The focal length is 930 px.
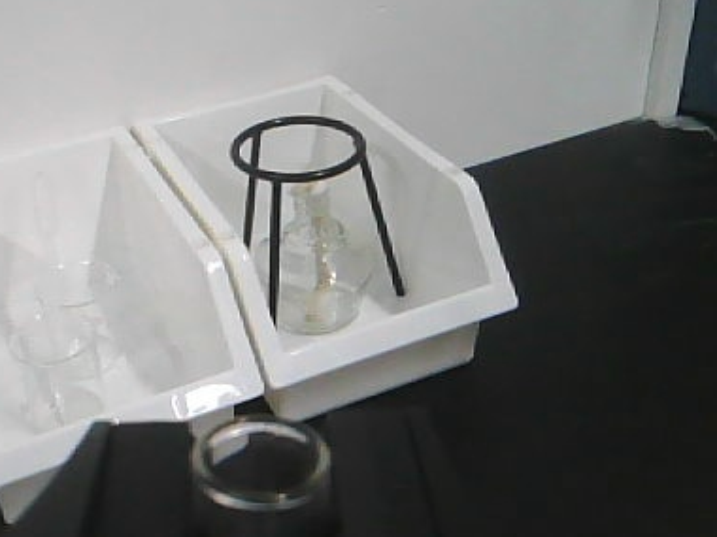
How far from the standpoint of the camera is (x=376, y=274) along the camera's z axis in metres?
0.629

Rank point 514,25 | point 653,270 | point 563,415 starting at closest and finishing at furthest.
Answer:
1. point 563,415
2. point 653,270
3. point 514,25

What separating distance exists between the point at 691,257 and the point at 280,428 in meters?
0.624

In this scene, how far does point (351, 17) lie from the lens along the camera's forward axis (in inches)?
26.85

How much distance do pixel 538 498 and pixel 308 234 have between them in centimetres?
20.7

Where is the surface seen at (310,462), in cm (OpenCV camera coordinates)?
(-0.6, 2.3, 10.9)

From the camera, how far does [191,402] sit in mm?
473

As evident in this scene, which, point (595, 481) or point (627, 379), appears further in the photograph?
point (627, 379)

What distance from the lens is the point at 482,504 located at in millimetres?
502

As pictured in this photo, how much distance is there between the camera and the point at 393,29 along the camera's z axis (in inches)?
27.70

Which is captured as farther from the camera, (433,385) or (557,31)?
(557,31)

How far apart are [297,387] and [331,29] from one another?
0.286m

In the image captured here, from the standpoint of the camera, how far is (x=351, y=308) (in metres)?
0.603

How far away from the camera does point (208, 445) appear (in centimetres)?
10.9

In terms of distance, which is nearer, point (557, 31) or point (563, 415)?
point (563, 415)

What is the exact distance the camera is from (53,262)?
2.084 feet

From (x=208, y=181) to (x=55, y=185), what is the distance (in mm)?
105

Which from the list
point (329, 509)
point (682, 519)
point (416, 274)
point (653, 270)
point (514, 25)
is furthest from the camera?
point (514, 25)

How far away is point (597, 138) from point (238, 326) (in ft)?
1.538

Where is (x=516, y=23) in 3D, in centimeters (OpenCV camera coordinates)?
(12.4, -19.5, 75.7)

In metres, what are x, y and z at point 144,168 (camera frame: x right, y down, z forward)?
(-0.136, -0.064, 0.581)

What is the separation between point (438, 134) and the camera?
777 mm

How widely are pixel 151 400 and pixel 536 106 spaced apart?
1.565 ft
